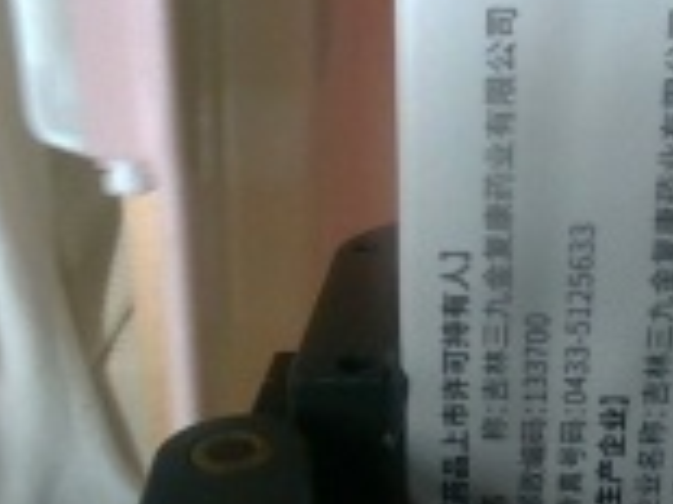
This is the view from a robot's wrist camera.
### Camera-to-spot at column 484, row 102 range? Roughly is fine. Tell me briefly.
The depth is 66 millimeters.

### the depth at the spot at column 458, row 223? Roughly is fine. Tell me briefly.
Around 69 millimeters.

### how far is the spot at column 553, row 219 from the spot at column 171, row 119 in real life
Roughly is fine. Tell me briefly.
My estimate is 47 millimeters.

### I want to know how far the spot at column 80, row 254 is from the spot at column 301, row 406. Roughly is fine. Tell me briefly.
I get 228 millimeters.

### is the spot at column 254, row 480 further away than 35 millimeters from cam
Yes.

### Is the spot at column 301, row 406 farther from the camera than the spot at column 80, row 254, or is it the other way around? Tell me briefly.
Looks like the spot at column 80, row 254.

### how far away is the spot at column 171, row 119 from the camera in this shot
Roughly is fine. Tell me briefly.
Roughly 100 millimeters from the viewpoint.

